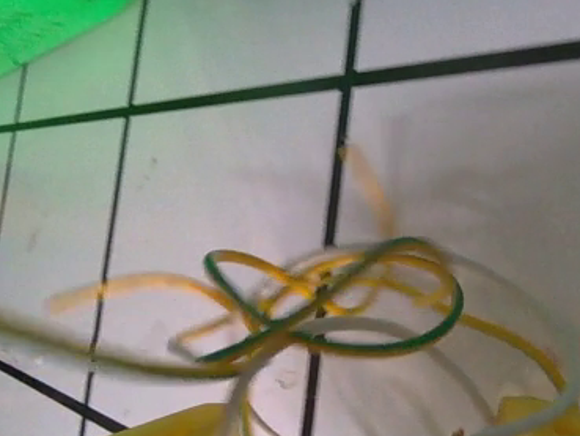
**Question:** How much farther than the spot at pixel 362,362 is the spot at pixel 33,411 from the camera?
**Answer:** 10.8 cm behind.

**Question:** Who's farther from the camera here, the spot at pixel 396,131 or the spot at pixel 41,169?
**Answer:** The spot at pixel 41,169 is the farther one.

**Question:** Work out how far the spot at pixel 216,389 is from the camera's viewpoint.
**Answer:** 16.5 cm, roughly.

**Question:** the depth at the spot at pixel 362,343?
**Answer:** 13.0 cm from the camera.

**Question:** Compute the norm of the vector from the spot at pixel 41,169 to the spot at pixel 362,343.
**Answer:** ~18.1 cm

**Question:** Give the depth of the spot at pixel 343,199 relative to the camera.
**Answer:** 14.0 cm from the camera.

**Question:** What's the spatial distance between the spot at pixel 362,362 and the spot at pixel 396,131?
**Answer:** roughly 4.9 cm

